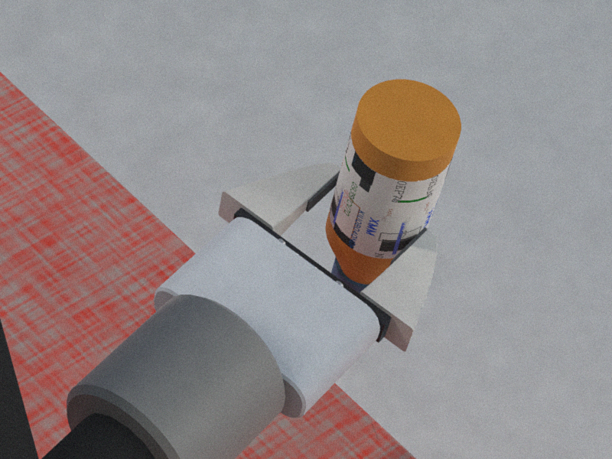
| viewer distance to the spot at <356, 237> (m) | 0.9 |
| the bottle at <389, 177> observed depth (m) | 0.9 |
| the spot at <522, 284> depth estimate (m) | 2.1 |
| measured distance the bottle at <389, 177> to the spot at <522, 284> (m) | 1.3 |
